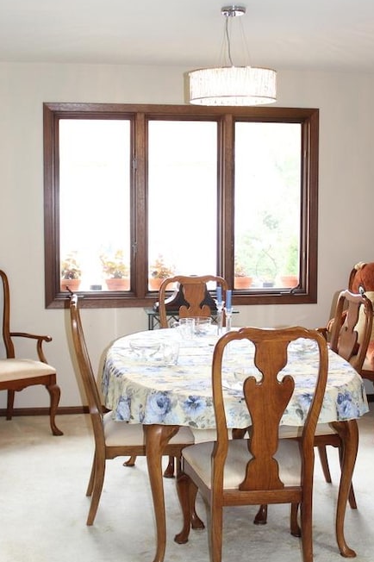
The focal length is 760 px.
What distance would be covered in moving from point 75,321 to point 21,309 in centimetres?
208

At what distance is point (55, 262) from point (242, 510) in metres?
2.41

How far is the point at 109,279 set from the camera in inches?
217

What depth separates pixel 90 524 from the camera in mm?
3578

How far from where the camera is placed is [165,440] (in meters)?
3.09

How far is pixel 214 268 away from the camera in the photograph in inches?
221

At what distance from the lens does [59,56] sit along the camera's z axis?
195 inches

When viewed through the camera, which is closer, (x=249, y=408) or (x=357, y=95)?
(x=249, y=408)

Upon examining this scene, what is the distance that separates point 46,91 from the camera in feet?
17.2

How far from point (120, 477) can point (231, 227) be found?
2.10m

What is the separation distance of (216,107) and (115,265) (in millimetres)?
1359

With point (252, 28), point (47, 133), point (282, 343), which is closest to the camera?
point (282, 343)

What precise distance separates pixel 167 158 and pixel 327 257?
1.40m

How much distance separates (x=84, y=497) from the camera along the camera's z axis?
392cm

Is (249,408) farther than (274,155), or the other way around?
(274,155)

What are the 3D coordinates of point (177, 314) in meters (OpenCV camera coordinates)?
(-0.06, 0.21, 4.93)

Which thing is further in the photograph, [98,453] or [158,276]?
[158,276]

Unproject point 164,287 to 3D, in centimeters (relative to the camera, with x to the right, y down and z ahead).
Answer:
(-14, 4, 459)

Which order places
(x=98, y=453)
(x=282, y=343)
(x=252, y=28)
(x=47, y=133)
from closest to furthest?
(x=282, y=343) → (x=98, y=453) → (x=252, y=28) → (x=47, y=133)

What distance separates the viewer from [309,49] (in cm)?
466

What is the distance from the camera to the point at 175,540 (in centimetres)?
341

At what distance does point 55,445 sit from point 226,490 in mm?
2101

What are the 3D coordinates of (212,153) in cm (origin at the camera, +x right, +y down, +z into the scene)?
(19, -94, 554)
